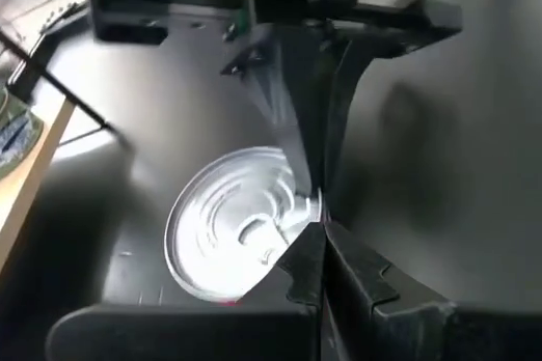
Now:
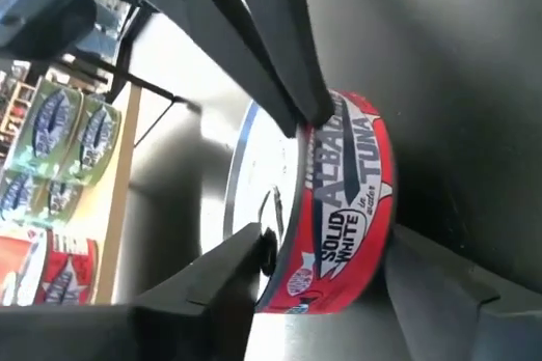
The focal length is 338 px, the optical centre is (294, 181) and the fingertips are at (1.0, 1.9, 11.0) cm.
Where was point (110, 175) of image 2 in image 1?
[9, 187]
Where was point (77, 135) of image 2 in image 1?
out of view
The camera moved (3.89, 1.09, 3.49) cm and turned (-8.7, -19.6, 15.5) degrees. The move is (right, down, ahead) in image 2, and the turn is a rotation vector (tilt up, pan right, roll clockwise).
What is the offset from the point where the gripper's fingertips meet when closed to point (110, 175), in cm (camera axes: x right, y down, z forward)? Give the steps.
In image 1: (9, 187)
Lens distortion: small
With the camera's turn undone = (9, 187) rotated by (8.7, 19.6, -15.5) degrees = (170, 187)
Parallax in x = 170 - 110 = 60 px
Pixels from centre = 170 - 294 = -124 px
Depth = (focal length · move right - pixels from centre · move ahead) / parallax = (338 · 3.89 - (-124) · 3.49) / 60 = (1314.82 - (-432.76)) / 60 = 1747.58 / 60 = 29.1 cm
Right of the camera ≈ -16.1 cm
Down from the camera ≈ -0.5 cm
Offset = (right, down, depth) - fingertips = (-16.1, -0.5, 29.1) - (1.0, 1.9, 11.0) = (-17.1, -2.4, 18.1) cm
If I closed now, would that point be between the fingertips? no
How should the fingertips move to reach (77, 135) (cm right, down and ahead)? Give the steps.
In image 1: out of view, so can't triangulate
Estimated depth ≈ 28.2 cm
Right of the camera ≈ -18.4 cm
Down from the camera ≈ -3.9 cm
Offset = (right, down, depth) - fingertips = (-18.4, -3.9, 28.2) - (1.0, 1.9, 11.0) = (-19.4, -5.8, 17.2) cm
If I closed now, would that point be between the fingertips? no
